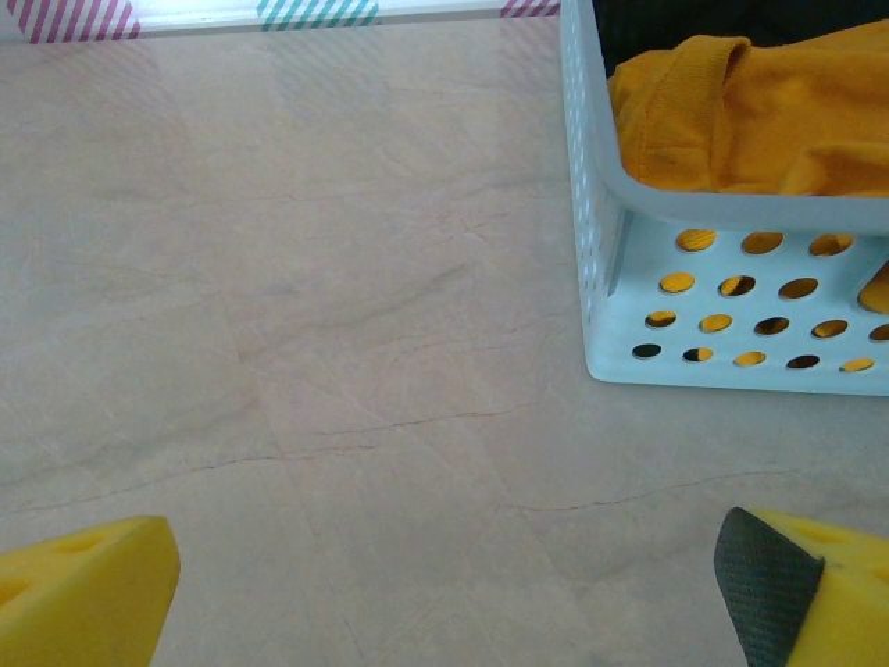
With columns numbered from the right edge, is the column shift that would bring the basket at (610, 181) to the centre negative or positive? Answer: positive
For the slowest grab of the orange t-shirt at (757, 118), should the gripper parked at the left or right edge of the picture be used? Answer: left
